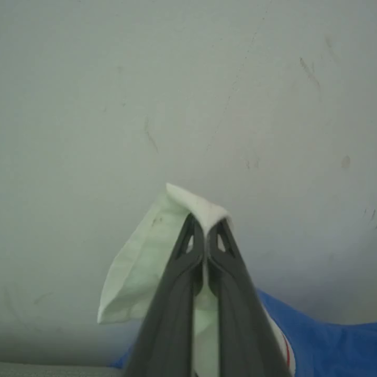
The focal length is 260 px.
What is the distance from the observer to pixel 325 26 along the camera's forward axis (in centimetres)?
18.3

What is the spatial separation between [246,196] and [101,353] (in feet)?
0.972

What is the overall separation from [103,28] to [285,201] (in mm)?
214

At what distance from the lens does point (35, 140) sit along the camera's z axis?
0.718 feet

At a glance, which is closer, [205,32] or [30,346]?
[205,32]

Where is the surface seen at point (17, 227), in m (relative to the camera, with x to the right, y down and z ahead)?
(-0.162, 0.037, 0.259)

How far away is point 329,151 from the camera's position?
0.754ft

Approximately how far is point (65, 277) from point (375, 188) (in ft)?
1.119

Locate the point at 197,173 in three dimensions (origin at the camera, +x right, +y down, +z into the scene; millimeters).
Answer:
(8, -13, 237)

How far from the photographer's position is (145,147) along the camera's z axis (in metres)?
0.224

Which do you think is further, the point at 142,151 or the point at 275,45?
the point at 142,151

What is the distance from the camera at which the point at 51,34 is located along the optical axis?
0.602ft

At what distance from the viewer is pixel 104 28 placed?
182 millimetres

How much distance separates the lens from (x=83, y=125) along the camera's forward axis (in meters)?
0.214

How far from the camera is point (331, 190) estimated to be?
0.249 m

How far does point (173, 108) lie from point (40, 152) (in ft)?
0.379

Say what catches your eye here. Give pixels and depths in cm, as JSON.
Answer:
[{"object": "pale scuffed backdrop", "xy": [38, 104], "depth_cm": 20.6}]

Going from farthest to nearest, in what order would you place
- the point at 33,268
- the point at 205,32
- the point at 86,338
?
the point at 86,338 > the point at 33,268 > the point at 205,32
